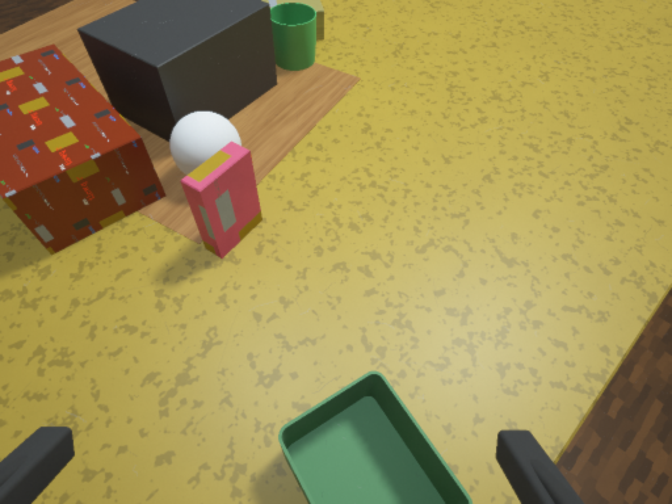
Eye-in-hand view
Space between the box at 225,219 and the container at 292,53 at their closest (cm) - 20.8cm
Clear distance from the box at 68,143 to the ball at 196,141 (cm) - 1.7cm
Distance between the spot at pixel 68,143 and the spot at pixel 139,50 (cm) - 9.7cm
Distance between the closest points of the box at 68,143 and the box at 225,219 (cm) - 6.5cm
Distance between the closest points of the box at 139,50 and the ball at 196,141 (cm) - 1.2cm
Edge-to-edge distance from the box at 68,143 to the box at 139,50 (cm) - 1.7cm
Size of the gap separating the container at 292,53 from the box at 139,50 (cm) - 2.5cm
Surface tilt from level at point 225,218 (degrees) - 90°
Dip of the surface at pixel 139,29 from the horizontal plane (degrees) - 0°
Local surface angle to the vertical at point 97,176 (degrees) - 0°
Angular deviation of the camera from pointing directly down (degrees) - 36°
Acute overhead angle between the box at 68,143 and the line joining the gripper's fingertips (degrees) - 48°
